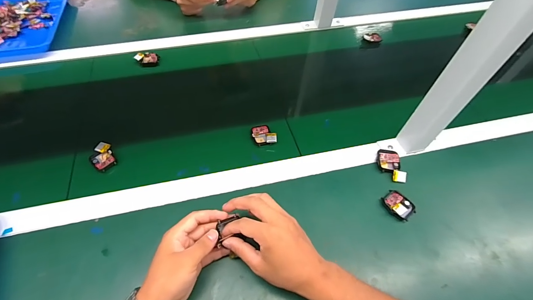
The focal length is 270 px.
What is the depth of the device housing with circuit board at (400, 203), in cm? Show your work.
Edge pixels: (385, 194), (410, 216)
Real size ≈ 5.4 cm
Size in the image = √((410 - 385)² + (216 - 194)²) = 33 px
Distance = focal length · real size / size in the image = 270 · 5.4 / 33 = 44.2 cm
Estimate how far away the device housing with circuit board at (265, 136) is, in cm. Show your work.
Edge pixels: (251, 135), (277, 135)
Real size ≈ 5.1 cm
Size in the image = 277 - 251 = 26 px
Distance = focal length · real size / size in the image = 270 · 5.1 / 26 = 53.0 cm
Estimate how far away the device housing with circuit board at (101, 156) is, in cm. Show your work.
Edge pixels: (98, 143), (112, 166)
Real size ≈ 5.0 cm
Size in the image = √((112 - 98)² + (166 - 143)²) = 27 px
Distance = focal length · real size / size in the image = 270 · 5.0 / 27 = 50.0 cm
